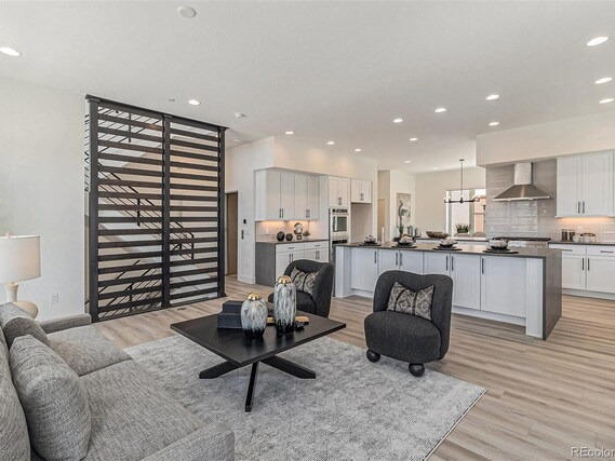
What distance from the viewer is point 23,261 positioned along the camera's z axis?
2.69m

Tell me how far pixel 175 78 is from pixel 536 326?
4.89 meters

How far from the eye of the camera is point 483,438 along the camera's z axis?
6.67 ft

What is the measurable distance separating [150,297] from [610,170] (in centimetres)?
745

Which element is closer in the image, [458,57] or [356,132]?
[458,57]

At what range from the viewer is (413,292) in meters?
3.19

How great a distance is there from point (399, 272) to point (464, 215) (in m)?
8.26

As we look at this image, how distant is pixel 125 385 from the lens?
175 centimetres

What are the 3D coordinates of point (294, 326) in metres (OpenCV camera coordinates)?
(-0.10, 0.75, 2.57)

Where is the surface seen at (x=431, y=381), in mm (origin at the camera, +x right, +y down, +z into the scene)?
(996, 1219, 2712)

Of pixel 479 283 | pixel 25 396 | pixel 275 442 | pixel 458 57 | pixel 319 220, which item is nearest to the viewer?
pixel 25 396

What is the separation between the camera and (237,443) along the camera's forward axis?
1945 mm

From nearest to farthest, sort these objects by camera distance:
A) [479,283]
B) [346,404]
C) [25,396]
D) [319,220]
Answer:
[25,396] → [346,404] → [479,283] → [319,220]

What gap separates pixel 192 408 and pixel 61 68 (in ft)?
12.0

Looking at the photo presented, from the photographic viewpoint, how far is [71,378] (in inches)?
47.7

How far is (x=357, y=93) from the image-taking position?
425cm

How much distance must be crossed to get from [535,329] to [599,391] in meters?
1.18

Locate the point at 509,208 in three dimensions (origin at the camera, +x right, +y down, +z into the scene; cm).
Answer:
(401, -43, 677)

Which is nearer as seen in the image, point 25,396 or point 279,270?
point 25,396

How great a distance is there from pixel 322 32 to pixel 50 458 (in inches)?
127

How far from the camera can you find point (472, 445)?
1.97 meters

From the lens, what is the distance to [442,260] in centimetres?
458

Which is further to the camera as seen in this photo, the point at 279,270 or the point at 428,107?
the point at 279,270
